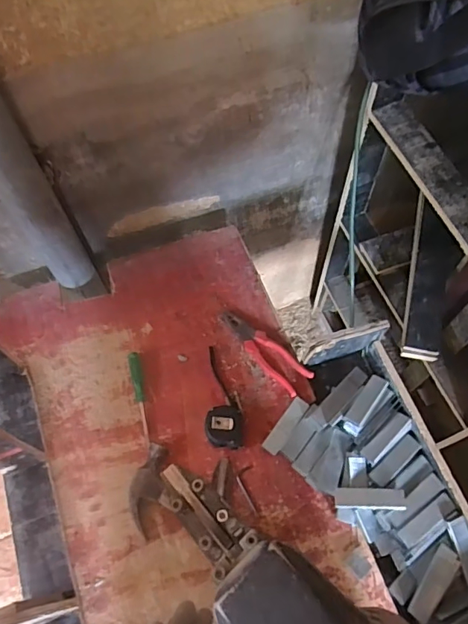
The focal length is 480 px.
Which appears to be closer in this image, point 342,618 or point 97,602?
point 342,618

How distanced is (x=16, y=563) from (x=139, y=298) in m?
0.46

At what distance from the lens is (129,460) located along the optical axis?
2.542ft

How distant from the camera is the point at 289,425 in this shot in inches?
30.92

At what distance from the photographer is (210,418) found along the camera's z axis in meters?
0.77

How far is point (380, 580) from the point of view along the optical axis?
69.3 cm

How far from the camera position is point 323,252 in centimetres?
130.6

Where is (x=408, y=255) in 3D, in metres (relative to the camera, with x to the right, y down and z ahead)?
(0.378, -0.123, 1.030)

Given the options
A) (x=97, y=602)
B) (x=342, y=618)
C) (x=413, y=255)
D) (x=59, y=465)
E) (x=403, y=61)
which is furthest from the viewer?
(x=413, y=255)

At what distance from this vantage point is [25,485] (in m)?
0.74

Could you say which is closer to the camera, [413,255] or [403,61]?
[403,61]

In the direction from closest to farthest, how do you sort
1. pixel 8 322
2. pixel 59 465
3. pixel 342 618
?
pixel 342 618
pixel 59 465
pixel 8 322

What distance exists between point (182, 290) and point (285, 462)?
1.195 ft

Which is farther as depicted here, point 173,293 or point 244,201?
point 244,201

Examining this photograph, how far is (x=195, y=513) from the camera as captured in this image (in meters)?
0.33

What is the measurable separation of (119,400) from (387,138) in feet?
2.08

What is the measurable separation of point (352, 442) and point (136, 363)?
38.8 centimetres

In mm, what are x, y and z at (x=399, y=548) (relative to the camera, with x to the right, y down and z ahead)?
(252, 361, 726)

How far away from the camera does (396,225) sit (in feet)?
4.21

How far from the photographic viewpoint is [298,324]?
1.58m

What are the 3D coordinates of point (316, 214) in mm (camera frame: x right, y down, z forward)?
(206, -243, 1189)

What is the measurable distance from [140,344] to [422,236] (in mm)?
608

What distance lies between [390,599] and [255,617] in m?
0.54
